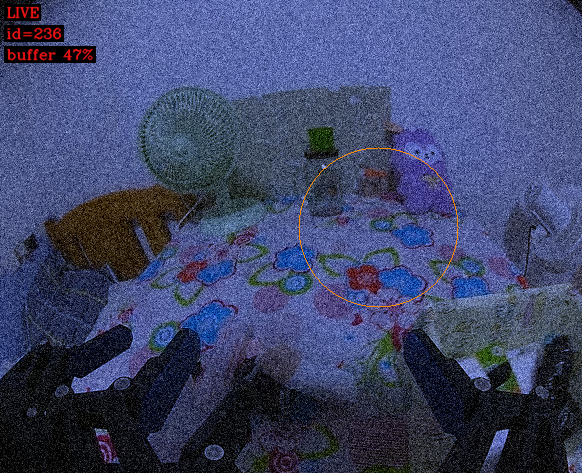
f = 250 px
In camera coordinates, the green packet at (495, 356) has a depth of five inches.
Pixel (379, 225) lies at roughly eighteen inches from the camera.
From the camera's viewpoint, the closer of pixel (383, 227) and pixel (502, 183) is pixel (383, 227).
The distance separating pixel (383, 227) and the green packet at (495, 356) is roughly thirteen inches.
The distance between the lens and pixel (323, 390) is seven inches.
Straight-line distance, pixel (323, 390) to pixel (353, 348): three inches.
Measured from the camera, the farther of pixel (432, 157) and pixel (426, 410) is pixel (432, 157).
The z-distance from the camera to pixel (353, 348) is nine inches.
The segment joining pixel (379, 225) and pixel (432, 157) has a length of eight inches.
